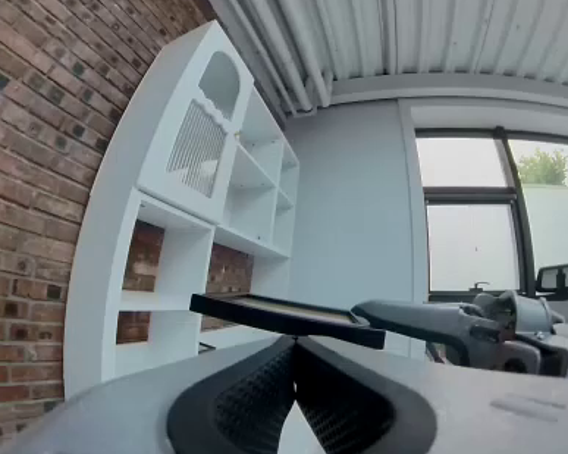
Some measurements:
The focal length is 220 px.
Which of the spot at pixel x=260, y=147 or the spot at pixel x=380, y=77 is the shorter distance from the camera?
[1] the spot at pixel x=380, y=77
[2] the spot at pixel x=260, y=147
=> [2] the spot at pixel x=260, y=147
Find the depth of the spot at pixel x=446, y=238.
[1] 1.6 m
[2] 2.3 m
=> [1] 1.6 m
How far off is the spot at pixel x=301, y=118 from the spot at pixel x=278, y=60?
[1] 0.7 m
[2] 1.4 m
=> [1] 0.7 m
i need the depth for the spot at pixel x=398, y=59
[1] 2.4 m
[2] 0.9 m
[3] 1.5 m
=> [3] 1.5 m
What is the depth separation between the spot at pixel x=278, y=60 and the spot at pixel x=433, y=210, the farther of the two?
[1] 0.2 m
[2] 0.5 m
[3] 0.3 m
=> [3] 0.3 m
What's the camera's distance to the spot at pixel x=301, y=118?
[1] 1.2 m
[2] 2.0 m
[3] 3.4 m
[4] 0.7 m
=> [2] 2.0 m
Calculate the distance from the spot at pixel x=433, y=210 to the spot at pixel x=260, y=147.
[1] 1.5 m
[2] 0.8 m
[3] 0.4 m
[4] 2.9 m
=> [1] 1.5 m
